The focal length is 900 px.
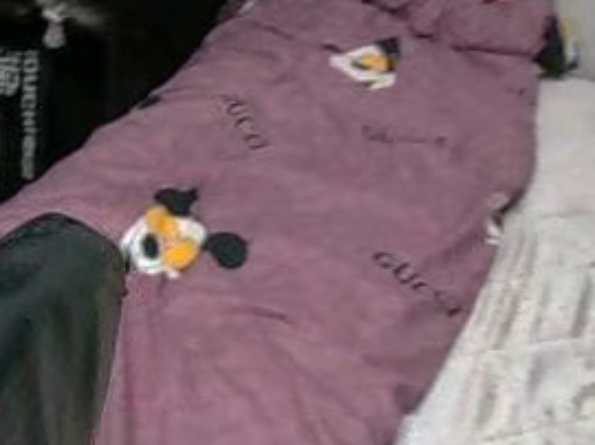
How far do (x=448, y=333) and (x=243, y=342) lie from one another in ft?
0.599

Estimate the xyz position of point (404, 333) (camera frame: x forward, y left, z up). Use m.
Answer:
(0.722, -0.087, -0.090)

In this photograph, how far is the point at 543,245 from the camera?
0.901 meters

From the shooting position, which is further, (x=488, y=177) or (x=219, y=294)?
(x=488, y=177)

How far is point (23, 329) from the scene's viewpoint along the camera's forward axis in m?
0.073

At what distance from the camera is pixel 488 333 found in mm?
767

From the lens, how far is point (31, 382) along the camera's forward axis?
0.245 ft

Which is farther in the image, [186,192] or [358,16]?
[358,16]

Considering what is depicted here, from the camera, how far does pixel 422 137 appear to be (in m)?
0.990

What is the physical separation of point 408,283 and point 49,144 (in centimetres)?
72.8

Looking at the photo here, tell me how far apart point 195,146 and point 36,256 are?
84.3 cm

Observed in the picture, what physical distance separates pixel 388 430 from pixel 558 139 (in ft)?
2.007

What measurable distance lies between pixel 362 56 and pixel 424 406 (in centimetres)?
56.0

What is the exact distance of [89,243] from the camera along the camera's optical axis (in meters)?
0.093

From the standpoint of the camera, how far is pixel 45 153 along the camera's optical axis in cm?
132.3

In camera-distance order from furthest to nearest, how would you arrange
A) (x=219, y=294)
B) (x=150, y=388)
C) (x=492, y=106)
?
(x=492, y=106)
(x=219, y=294)
(x=150, y=388)

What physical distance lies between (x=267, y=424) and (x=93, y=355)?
1.724ft

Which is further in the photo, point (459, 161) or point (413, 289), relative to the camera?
point (459, 161)

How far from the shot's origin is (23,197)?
2.741 feet

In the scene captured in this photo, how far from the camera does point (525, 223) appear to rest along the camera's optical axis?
93.0 centimetres

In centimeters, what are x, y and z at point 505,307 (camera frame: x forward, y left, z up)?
(80.1, -18.9, -7.7)

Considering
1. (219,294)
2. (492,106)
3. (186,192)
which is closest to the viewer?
(219,294)

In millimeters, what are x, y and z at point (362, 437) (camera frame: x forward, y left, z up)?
(602, -45, -145)
